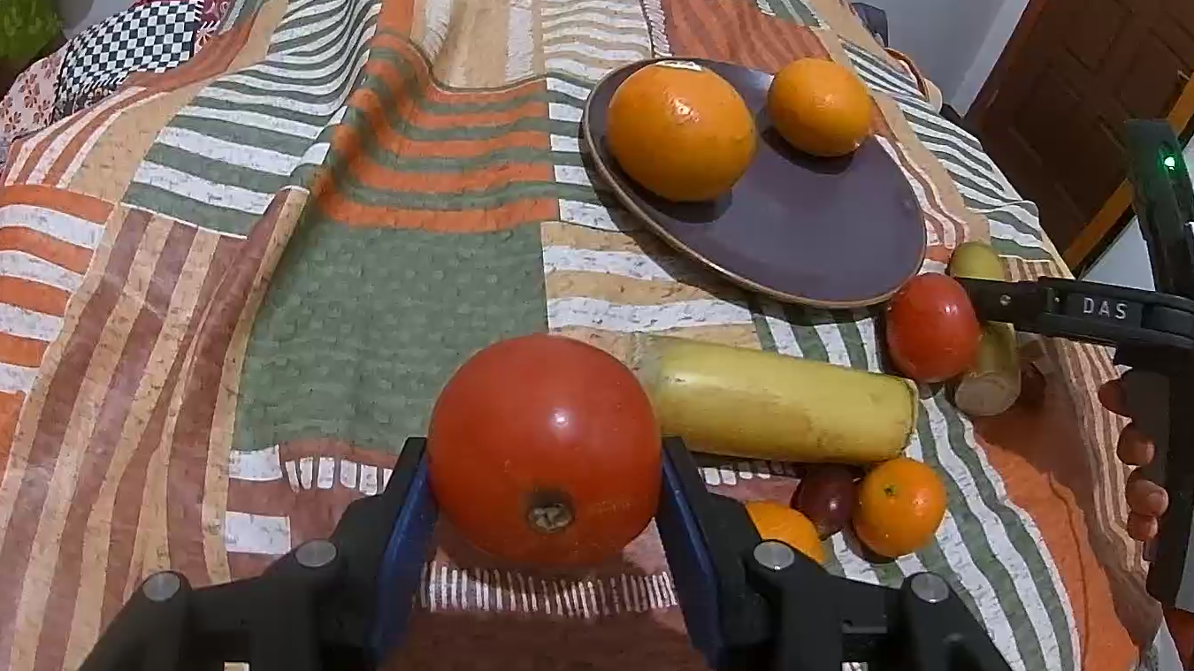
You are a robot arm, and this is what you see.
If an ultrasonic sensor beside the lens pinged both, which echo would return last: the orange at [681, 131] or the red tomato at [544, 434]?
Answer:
the orange
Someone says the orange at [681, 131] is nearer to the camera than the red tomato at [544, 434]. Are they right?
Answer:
no
